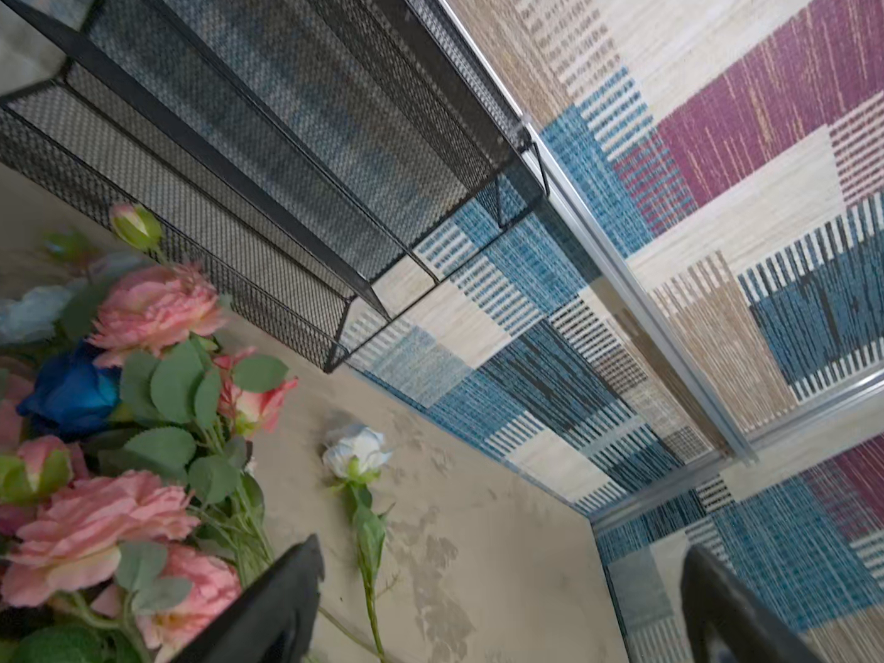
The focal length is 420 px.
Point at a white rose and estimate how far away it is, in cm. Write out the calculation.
Position in the image: (355, 457)
Endpoints: (329, 447), (387, 460)
Size in pixels = sqrt((387 - 329)^2 + (460 - 447)^2) = 59 px
Actual size: about 6.7 cm
Depth = focal length * actual size / size in pixels = 420 * 6.7 / 59 = 47.7 cm
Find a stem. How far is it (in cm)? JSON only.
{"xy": [368, 588], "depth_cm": 42.7}
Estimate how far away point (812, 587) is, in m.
0.727
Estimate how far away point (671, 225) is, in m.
0.569
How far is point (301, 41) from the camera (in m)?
0.392
